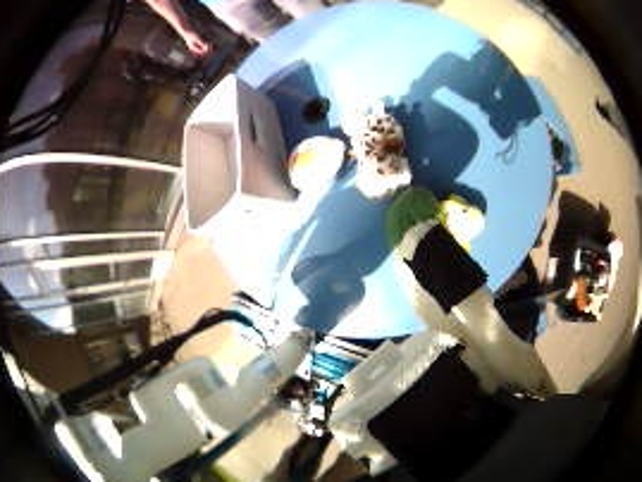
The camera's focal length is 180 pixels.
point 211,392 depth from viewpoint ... 0.256 m
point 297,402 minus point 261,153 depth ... 0.263 m
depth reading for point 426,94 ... 0.273 m
